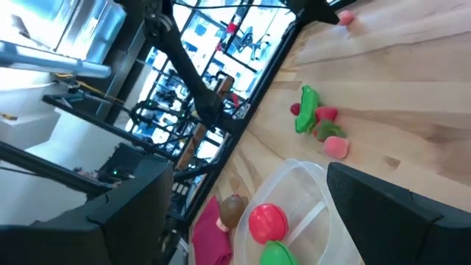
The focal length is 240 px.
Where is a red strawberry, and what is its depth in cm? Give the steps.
Location: (326, 112)
Endpoints: (315, 114), (337, 114)
Size in the image = 337 − 315 = 22 px
Physical size ≈ 3.3 cm
Depth = focal length × physical size ÷ size in the image = 240 × 3.3 ÷ 22 = 36.0 cm
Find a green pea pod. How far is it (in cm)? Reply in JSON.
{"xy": [305, 124], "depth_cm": 39.6}
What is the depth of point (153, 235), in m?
0.09
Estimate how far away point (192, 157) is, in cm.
181.2
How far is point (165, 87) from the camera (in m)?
4.16
